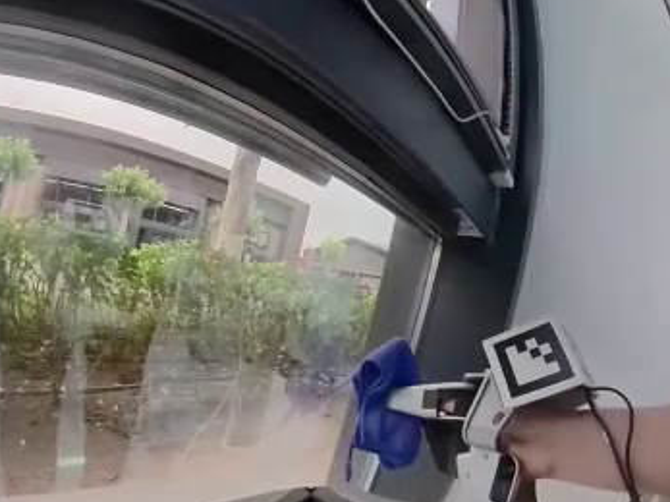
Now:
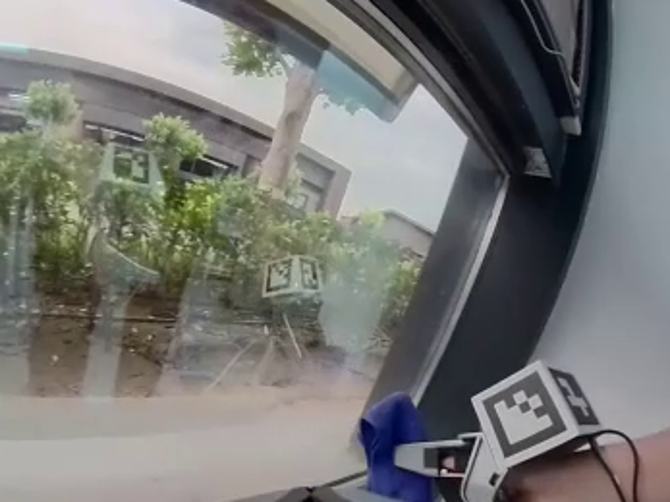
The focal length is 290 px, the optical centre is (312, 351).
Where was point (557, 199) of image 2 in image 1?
[493, 251]
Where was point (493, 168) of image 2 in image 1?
[423, 233]
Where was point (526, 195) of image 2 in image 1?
[461, 254]
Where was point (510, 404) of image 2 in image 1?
moved
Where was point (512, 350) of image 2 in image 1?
hidden
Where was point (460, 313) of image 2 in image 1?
hidden
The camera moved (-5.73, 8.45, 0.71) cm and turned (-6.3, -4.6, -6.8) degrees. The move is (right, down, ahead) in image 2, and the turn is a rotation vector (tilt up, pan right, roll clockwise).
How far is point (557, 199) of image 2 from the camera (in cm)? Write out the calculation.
Match in image 1: (493, 251)
Lens distortion: too large to triangulate
Depth ≈ 31.5 cm
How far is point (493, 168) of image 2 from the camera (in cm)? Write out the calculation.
Match in image 1: (423, 233)
Lens distortion: too large to triangulate
Depth ≈ 35.2 cm
